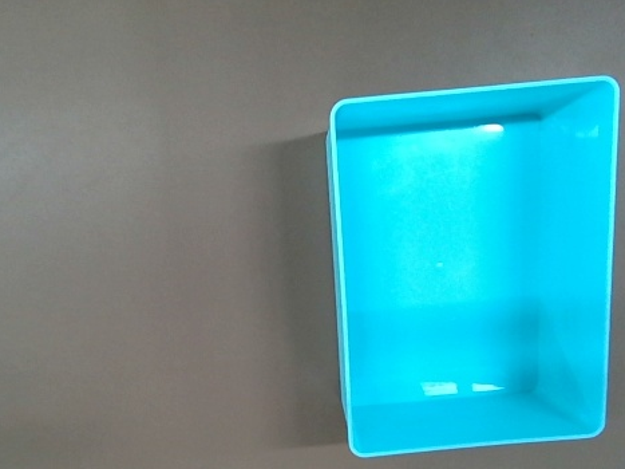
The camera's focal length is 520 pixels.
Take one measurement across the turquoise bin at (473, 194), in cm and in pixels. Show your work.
Real span ≈ 31.9 cm
Opposite edges: (471, 89), (492, 443)
Span in pixels = √((492 − 471)² + (443 − 89)²) = 355 px
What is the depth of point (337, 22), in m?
0.510
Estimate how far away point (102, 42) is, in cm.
51.4
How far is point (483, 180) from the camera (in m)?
0.536
